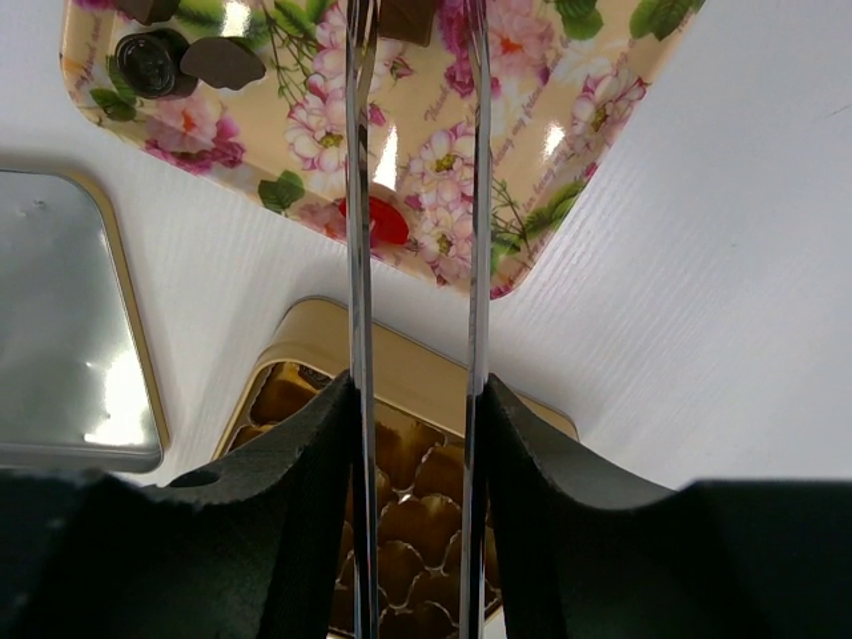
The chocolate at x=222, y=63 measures 1 inch across.
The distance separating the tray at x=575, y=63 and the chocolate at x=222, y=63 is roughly 6 inches.
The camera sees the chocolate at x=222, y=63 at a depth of 8 inches.
